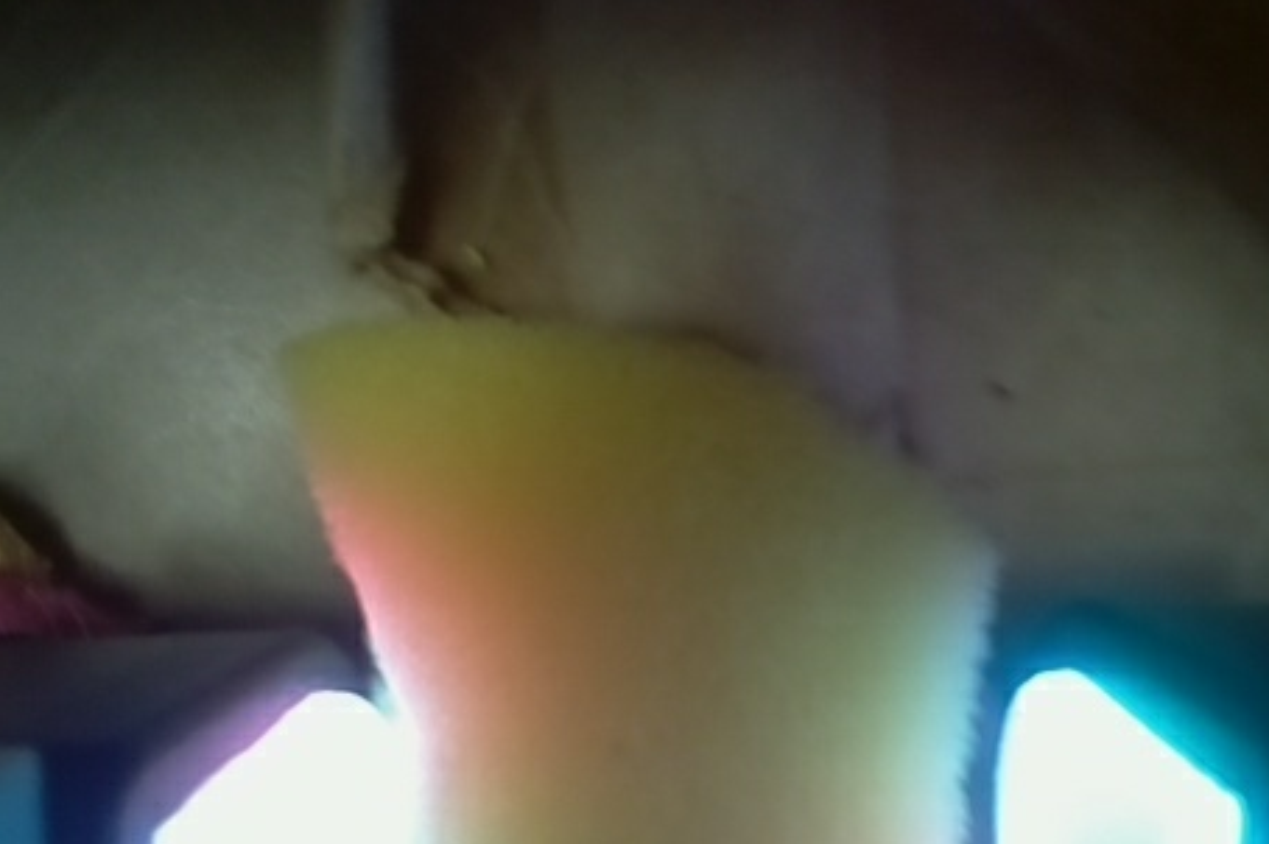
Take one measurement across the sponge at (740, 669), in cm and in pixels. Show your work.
Real span ~ 5.2 cm
Edge pixels: (384, 669), (979, 669)
Span in the image = 979 - 384 = 595 px
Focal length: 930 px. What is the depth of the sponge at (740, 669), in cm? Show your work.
Depth = focal length * real span / span in the image = 930 * 5.2 / 595 = 8.1 cm
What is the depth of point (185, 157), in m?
0.074
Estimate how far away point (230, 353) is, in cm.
7.6
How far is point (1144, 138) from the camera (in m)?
0.079
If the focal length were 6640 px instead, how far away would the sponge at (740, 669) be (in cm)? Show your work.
Depth = focal length * real span / span in the image = 6640 * 5.2 / 595 = 58.0 cm
